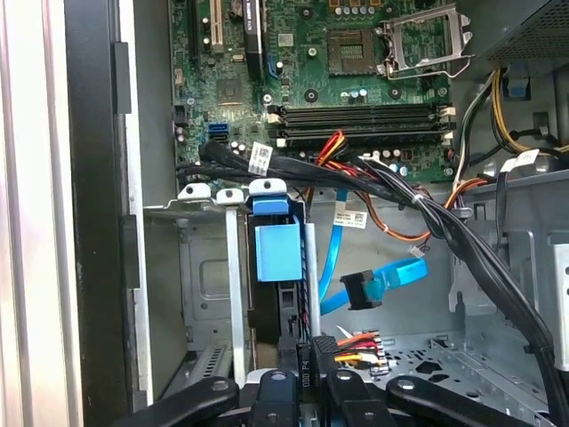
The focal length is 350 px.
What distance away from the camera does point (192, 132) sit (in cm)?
30.5

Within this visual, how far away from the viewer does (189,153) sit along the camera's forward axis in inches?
11.99

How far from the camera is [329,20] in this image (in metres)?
0.313

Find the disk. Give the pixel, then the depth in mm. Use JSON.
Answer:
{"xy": [277, 251], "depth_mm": 166}

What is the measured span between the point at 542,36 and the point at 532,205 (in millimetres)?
132

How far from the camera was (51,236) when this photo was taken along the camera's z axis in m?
0.317

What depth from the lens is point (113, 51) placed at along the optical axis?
15.1 cm

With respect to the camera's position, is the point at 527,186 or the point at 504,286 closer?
the point at 504,286

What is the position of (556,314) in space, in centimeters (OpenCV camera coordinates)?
(13.3, 4.7, 16.9)

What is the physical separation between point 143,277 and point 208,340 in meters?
0.184

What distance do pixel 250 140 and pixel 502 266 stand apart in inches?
8.33

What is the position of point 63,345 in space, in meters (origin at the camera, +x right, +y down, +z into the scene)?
(-0.198, 0.116, 0.316)

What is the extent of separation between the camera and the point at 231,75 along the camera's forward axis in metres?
0.309

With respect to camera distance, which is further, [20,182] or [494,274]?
[20,182]

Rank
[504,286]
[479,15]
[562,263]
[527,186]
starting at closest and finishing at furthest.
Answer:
[562,263] < [504,286] < [527,186] < [479,15]

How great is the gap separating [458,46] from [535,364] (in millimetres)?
249

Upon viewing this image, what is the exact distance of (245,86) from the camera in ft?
1.013

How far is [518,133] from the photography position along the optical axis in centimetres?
32.5
